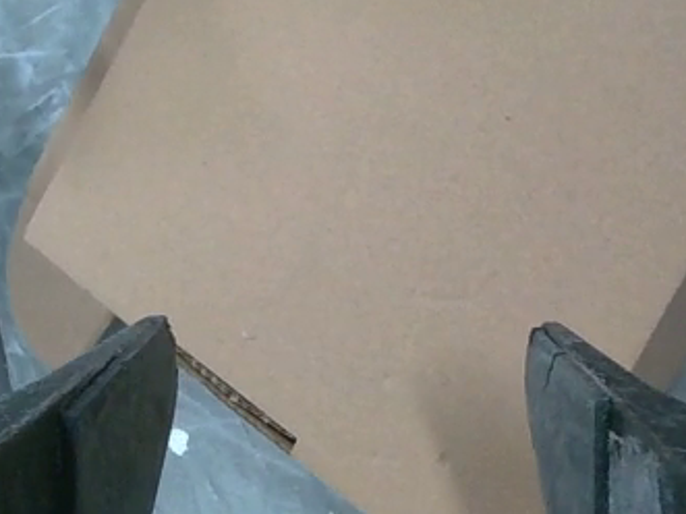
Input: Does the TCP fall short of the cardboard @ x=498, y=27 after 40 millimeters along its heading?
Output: yes
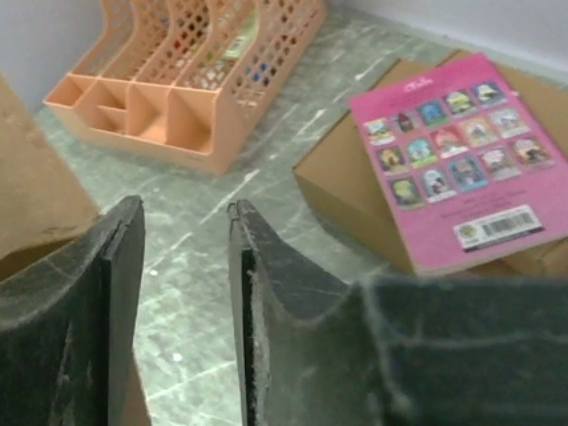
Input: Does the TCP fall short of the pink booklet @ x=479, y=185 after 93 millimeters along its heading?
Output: yes
